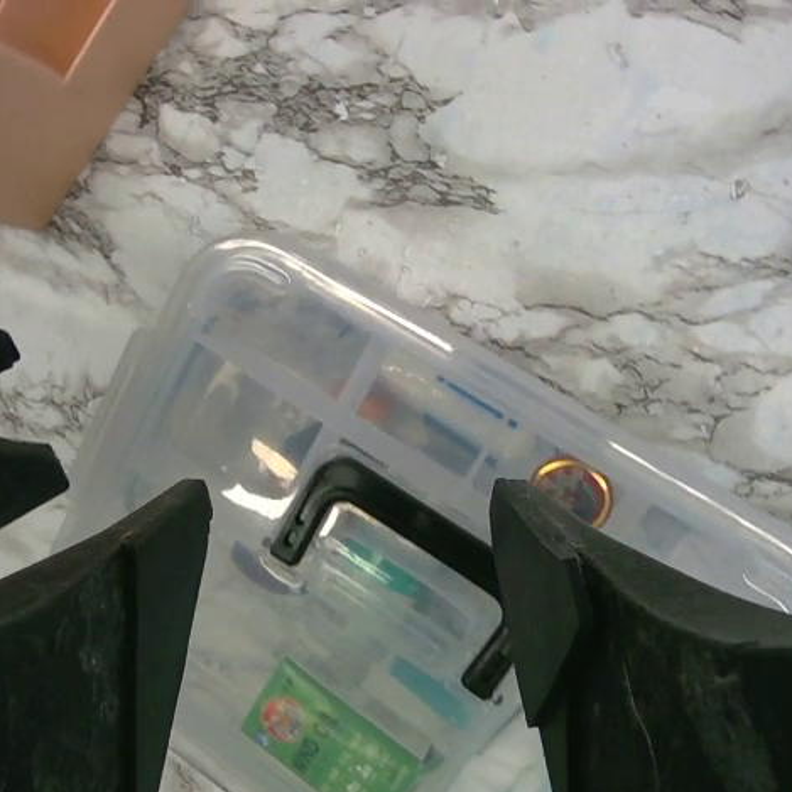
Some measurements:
Query: If the gripper moves 0.8 cm in the direction it points, is it still short of the handle at <394, 507>, or not?
Result: yes
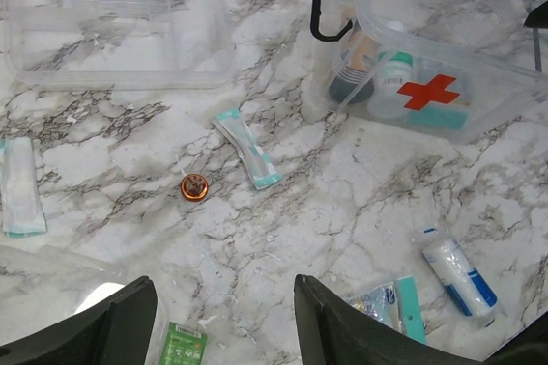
Query: If the gripper moves 20 cm in the direction it points, is it still short of the bandage roll, or not?
Result: no
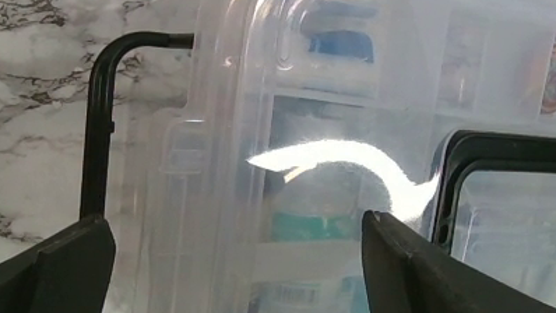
Query: If the gripper moves 5 cm in the direction it points, is it still short of the kit at <396, 94>, or not?
Result: no
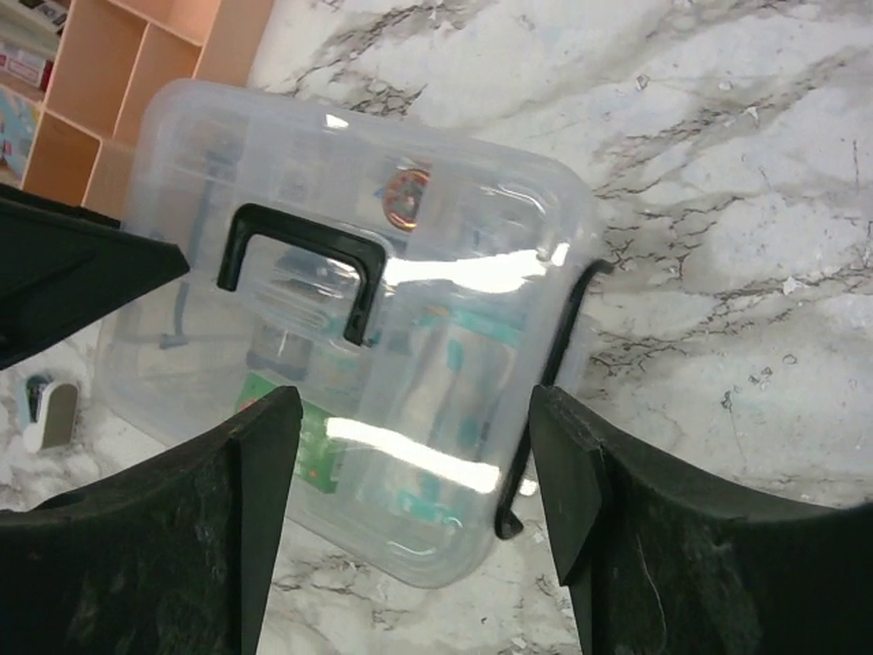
Query: If the gripper moves 16 cm in the direction it points, is it still short of the rack at <124, 82>, or not?
Result: yes
